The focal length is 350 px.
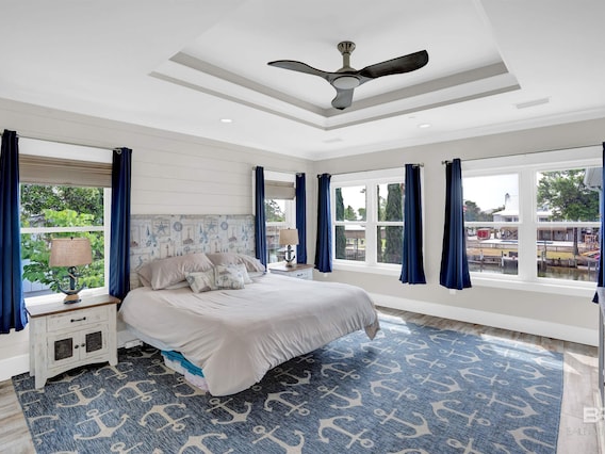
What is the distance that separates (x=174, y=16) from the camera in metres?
2.07

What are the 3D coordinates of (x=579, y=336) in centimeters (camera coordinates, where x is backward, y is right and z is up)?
(-386, 310, -122)

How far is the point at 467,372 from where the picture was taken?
125 inches

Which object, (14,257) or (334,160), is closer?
(14,257)

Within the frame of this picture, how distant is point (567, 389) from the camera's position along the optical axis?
112 inches

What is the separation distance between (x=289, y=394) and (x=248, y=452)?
0.71m

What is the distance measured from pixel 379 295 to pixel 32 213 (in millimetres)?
4522

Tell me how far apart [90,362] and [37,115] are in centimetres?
235

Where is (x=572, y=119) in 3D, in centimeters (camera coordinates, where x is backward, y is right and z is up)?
(-382, 298, 118)

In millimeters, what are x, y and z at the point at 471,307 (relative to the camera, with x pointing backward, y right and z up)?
(-4659, 2258, -1074)

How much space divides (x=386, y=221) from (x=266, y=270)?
6.74ft

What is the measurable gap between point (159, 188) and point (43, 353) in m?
2.01

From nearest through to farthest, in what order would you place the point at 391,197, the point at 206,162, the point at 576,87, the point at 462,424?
the point at 462,424, the point at 576,87, the point at 206,162, the point at 391,197

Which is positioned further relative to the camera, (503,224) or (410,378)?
(503,224)

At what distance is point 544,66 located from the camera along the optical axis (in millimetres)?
2645

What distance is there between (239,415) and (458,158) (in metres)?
3.99

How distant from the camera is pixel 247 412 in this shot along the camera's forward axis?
2.58m

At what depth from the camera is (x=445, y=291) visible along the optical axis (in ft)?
16.0

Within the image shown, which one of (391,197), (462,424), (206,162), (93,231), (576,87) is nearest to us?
(462,424)

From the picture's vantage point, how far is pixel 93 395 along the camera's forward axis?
2.88 meters

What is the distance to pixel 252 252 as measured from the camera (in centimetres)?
521

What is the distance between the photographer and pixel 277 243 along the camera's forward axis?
229 inches

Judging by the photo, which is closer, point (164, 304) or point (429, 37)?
point (429, 37)
